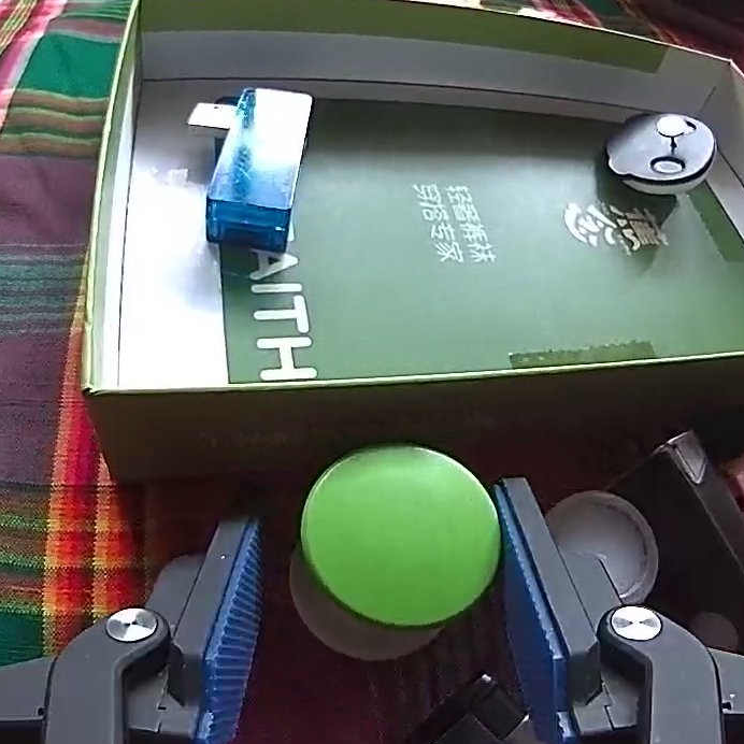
Looking from the camera, on which side of the green lid would you find the black block at (690, 521), right or left?

right

If you tore the picture into two strips with a vertical tear separating the black block at (690, 521) from the green lid, which strip would the black block at (690, 521) be on, the left or right strip?

right

